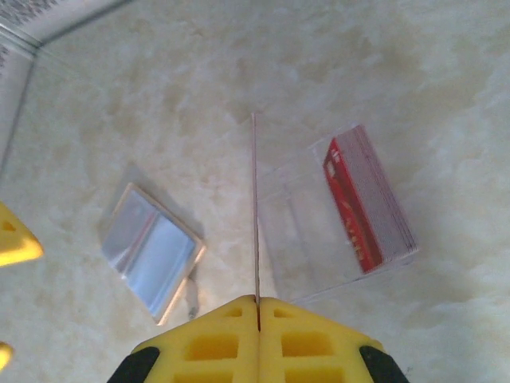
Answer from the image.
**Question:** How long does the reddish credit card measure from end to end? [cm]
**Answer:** 8.4 cm

